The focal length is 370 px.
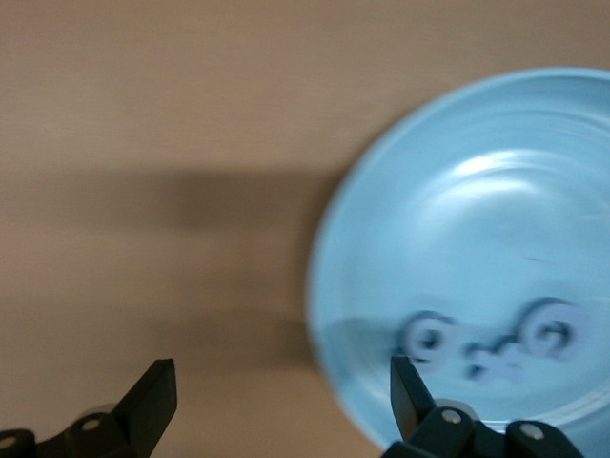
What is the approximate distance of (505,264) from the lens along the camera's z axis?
0.182 meters

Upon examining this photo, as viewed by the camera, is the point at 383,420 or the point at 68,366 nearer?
the point at 383,420

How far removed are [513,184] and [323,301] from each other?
4.16 inches

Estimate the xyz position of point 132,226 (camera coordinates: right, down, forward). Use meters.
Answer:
(-0.091, -0.002, 0.192)

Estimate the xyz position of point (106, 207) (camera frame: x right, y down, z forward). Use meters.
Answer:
(-0.105, -0.012, 0.191)

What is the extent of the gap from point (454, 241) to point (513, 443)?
4.03 inches

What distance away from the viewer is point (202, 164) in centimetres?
18.4

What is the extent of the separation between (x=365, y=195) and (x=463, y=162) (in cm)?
5.1

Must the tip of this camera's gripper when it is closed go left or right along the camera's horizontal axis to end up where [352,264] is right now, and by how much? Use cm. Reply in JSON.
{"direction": "right", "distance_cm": 3.2}

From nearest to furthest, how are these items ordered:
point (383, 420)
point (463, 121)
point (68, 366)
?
point (463, 121) → point (383, 420) → point (68, 366)

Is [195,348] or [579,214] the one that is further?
[195,348]

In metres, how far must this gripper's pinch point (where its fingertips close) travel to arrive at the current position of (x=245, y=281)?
0.050

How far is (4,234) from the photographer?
19.6cm

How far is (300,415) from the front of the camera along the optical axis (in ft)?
0.678

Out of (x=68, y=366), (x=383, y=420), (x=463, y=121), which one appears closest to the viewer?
(x=463, y=121)

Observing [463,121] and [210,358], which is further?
[210,358]

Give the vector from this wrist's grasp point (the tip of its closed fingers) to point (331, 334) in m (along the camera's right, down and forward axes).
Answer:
(0.022, -0.011, 0.010)

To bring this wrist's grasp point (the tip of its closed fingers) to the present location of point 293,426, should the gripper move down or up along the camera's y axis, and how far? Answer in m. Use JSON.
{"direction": "down", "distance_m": 0.052}

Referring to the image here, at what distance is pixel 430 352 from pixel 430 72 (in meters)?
0.136

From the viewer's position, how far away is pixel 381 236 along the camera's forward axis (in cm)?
17.9

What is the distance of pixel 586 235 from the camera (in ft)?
0.582

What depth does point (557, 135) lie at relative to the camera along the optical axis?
167mm

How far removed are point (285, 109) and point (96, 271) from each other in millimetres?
132

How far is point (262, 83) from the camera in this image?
17.6 centimetres

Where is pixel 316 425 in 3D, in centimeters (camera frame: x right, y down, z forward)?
(0.5, 11.0, 20.7)

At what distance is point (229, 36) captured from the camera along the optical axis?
0.173m

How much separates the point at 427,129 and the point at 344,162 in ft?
0.135
